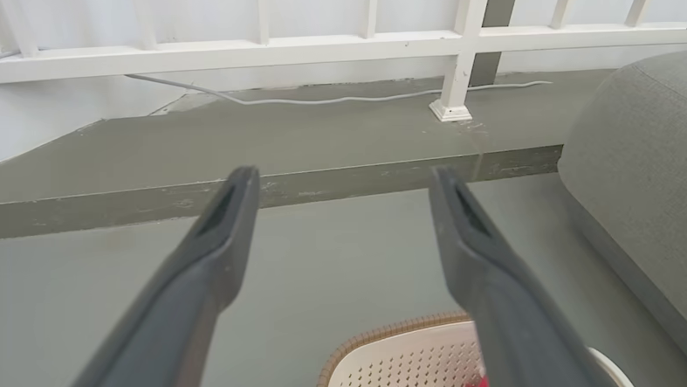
1. depth from camera for the point at <398, 296>
65.9 cm.
2. Which one is closer up, the point at <333, 55> or the point at <463, 119>?
The point at <333, 55>.
3. Find the white railing. Give the pixel, then the depth in centimeters.
<261, 44>, 72.7 cm
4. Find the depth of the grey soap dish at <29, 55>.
No grey soap dish in view, so I can't say.
